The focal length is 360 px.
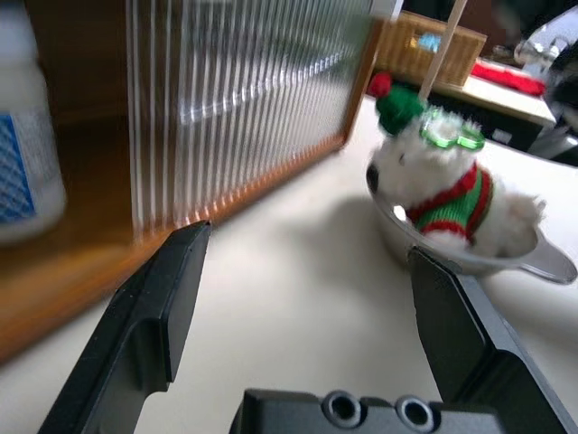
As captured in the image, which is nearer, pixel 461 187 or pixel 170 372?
pixel 170 372

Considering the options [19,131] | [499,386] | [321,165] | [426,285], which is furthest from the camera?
[321,165]

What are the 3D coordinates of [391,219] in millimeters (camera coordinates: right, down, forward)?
(73, 1, 252)

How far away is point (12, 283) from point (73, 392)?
0.17 m

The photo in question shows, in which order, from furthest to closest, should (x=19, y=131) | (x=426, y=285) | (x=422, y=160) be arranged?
1. (x=422, y=160)
2. (x=19, y=131)
3. (x=426, y=285)

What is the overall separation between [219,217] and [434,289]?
0.606 ft

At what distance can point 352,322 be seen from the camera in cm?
22.1

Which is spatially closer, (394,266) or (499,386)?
(499,386)

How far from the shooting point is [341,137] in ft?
1.30

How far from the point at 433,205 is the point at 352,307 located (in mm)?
96

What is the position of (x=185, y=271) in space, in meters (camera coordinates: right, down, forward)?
(-0.023, 0.012, 0.079)

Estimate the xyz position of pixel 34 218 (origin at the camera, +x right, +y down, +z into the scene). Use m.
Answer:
(-0.142, 0.000, 0.196)

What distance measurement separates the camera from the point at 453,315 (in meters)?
0.08

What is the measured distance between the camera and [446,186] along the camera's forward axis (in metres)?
0.25

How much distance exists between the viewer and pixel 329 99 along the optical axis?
1.066 feet

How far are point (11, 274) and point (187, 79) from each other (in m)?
0.14

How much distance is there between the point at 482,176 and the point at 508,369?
224 millimetres

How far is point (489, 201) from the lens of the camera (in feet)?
0.84

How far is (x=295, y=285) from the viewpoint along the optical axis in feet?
0.78

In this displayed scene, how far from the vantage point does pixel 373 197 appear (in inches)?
10.61

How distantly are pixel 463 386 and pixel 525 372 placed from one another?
1.4 cm

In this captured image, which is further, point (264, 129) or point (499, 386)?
point (264, 129)

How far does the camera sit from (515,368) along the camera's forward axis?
68 mm
